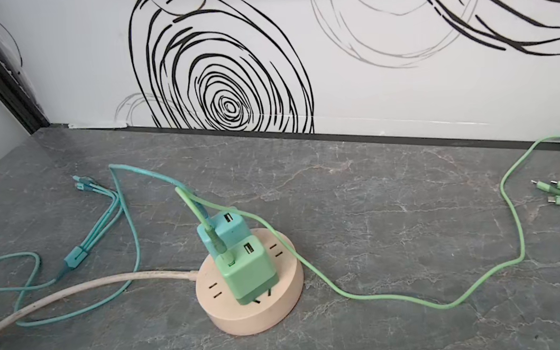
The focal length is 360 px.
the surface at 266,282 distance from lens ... 12.6 inches
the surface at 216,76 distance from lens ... 23.9 inches
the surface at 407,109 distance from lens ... 19.3 inches
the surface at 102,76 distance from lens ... 28.0 inches
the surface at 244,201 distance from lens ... 18.7 inches
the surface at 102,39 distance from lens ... 26.0 inches
